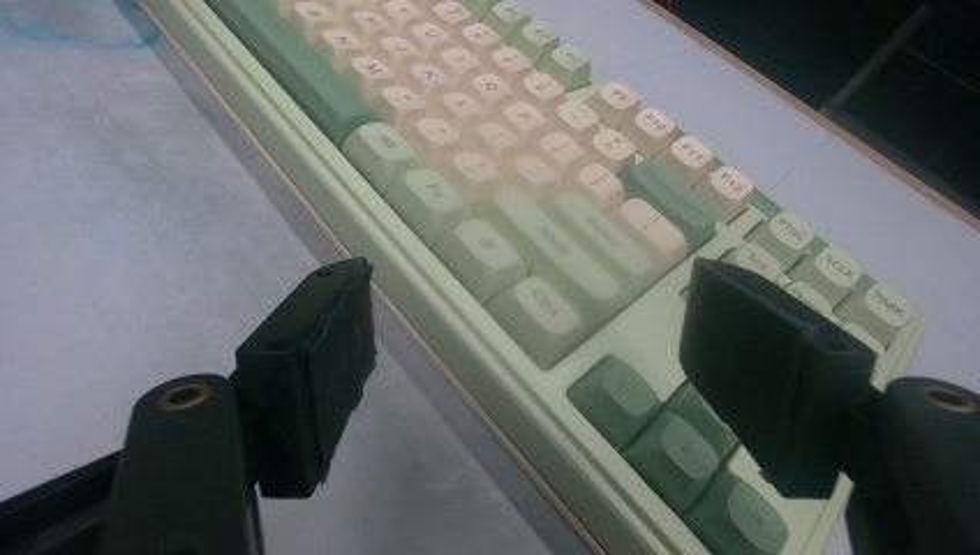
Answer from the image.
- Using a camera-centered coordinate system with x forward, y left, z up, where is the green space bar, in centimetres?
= (16.0, 5.2, 6.0)
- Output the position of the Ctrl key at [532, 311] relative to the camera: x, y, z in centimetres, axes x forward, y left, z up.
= (12.8, -1.3, -0.8)
